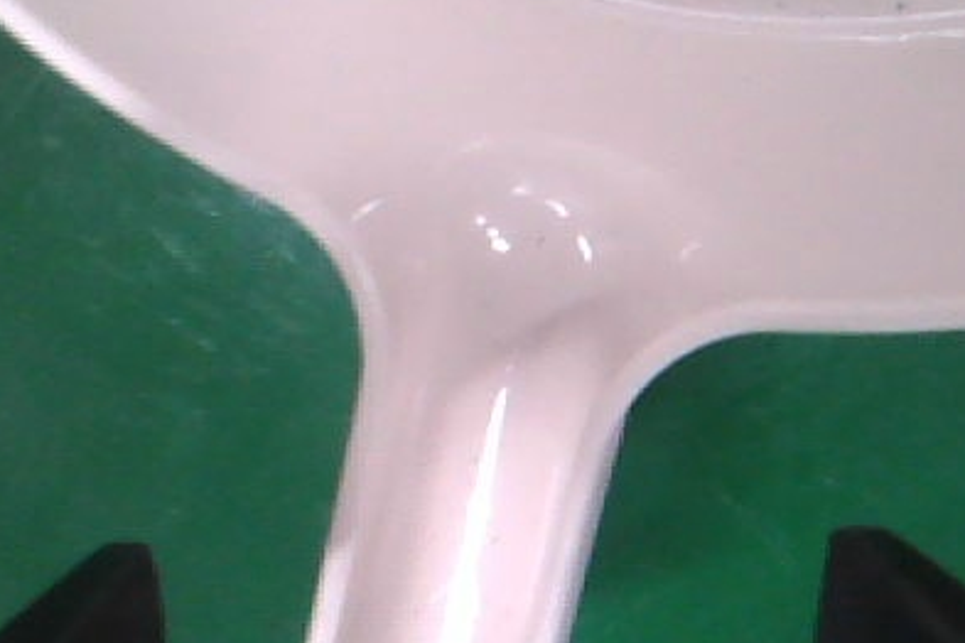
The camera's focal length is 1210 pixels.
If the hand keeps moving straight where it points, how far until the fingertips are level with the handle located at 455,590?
0.7 in
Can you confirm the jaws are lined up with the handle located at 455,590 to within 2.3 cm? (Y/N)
Y
